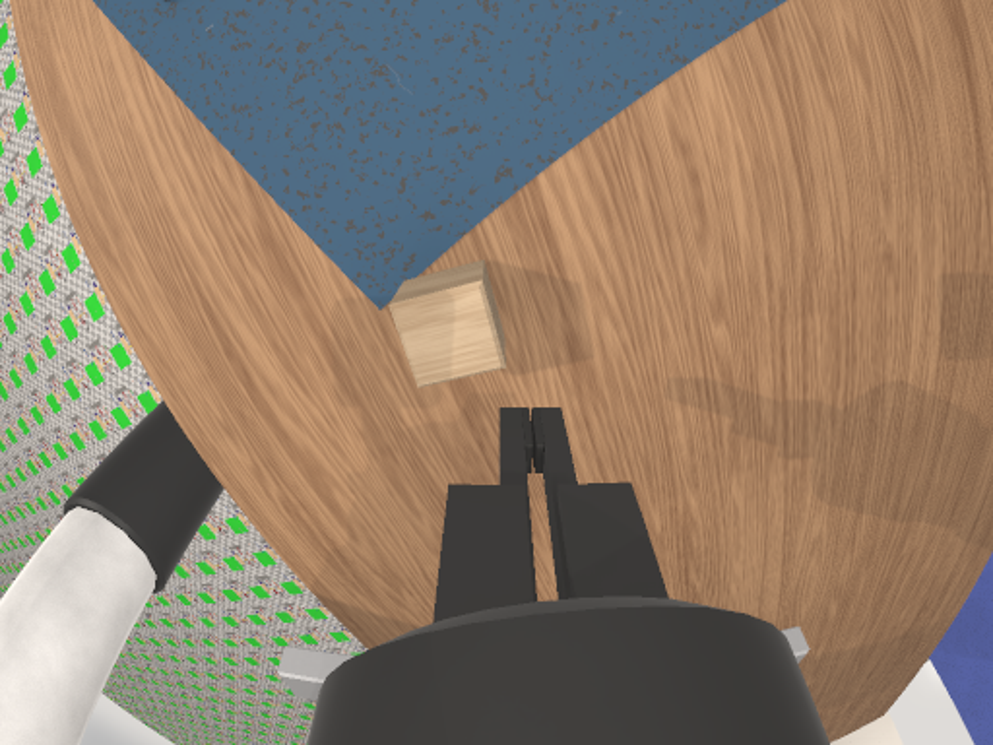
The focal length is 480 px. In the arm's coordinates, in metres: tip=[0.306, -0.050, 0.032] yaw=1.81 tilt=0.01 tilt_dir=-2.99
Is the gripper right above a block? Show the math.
Block: pixel (448, 324)
Going straight down, the gripper lands at: (520, 340)
Gap right in the picture ≈ -0.024 m
Gap up in the picture ≈ 0.018 m
Picture right, in the arm's axes = (cos(yaw), sin(yaw)) = (cos(1.81), sin(1.81)) = (-0.237, 0.972)
Picture up, in the arm's axes = (-sin(yaw), cos(yaw)) = (-0.972, -0.237)
Move = gap right × picture right + gap up × picture up = -0.024 × (-0.237, 0.972) + 0.018 × (-0.972, -0.237) = (-0.012, -0.028) m
New position = tip + move = (0.306, -0.050) + (-0.012, -0.028) = (0.294, -0.078) m
Length of the move = √((-0.012)² + (-0.028)²) = 0.030 m
Lined up (within 0.02 m)? 0.030 ≥ 0.02, so no
